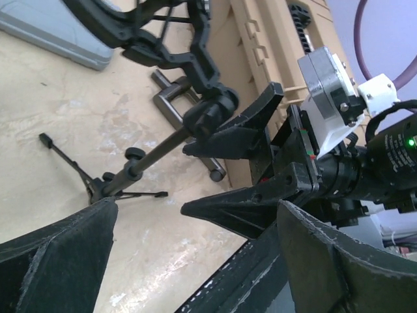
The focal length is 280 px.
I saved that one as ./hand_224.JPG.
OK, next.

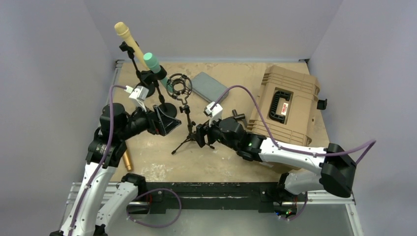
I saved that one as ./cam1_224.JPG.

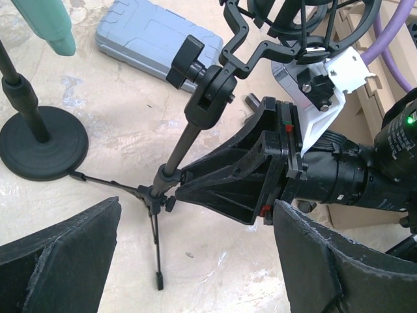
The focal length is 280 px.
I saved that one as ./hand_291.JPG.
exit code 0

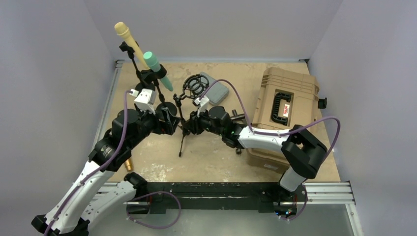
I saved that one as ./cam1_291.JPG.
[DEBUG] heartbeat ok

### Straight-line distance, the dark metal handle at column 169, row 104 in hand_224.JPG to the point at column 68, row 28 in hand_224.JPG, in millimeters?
186

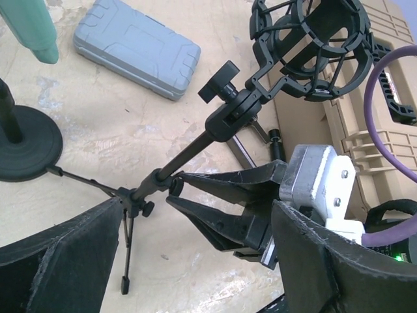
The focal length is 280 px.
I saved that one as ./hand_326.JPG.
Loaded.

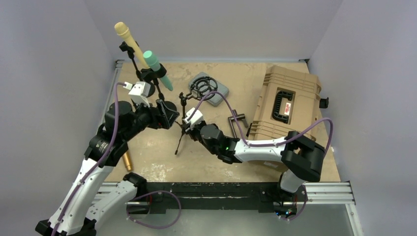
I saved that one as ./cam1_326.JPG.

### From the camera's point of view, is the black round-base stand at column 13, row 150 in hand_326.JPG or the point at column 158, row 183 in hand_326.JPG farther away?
black round-base stand at column 13, row 150 in hand_326.JPG

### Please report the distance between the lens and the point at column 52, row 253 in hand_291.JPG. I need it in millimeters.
83

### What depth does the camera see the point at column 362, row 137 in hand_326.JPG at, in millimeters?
394

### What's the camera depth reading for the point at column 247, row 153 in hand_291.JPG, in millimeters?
222

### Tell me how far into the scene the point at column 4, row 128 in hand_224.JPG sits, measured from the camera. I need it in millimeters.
361

